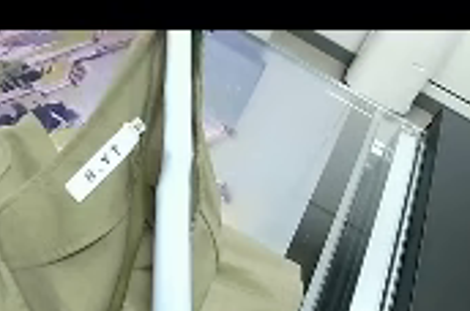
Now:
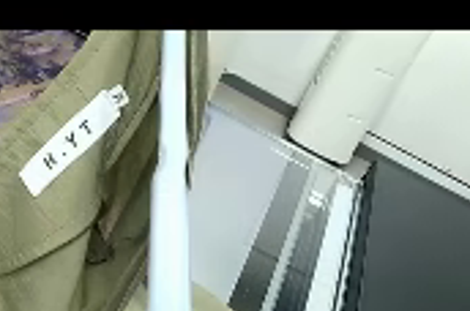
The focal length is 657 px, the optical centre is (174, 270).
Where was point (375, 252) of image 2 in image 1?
[438, 202]
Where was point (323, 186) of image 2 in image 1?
[386, 134]
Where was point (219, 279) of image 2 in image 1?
[279, 225]
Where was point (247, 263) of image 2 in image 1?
[307, 210]
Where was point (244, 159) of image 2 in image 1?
[306, 105]
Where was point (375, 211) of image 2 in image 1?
[439, 161]
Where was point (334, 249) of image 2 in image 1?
[395, 199]
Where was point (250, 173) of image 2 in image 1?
[311, 119]
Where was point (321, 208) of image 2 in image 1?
[382, 158]
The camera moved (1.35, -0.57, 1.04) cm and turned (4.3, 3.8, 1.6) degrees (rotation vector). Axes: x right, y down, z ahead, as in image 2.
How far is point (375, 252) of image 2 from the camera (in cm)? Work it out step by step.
Match in image 1: (438, 202)
Lens distortion: small
With the camera's turn undone = (438, 202) rotated by (-4.3, -3.8, -1.6) degrees = (386, 246)
Disparity in x = 386 - 375 = 11 px
Pixels from centre = 386 - 174 = 212 px
Depth = (focal length × move right - pixels from centre × move ahead) / disparity = (657 × 1.35 - 212 × 1.04) / 11 = (886.95 - 220.48) / 11 = 666.47 / 11 = 60.6 cm
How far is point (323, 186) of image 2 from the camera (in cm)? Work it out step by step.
Match in image 1: (386, 134)
Lens distortion: small
With the camera's turn undone = (386, 134) rotated by (-4.3, -3.8, -1.6) degrees = (333, 182)
Disparity in x = 333 - 323 = 10 px
Pixels from centre = 333 - 174 = 159 px
Depth = (focal length × move right - pixels from centre × move ahead) / disparity = (657 × 1.35 - 159 × 1.04) / 10 = (886.95 - 165.36) / 10 = 721.59 / 10 = 72.2 cm
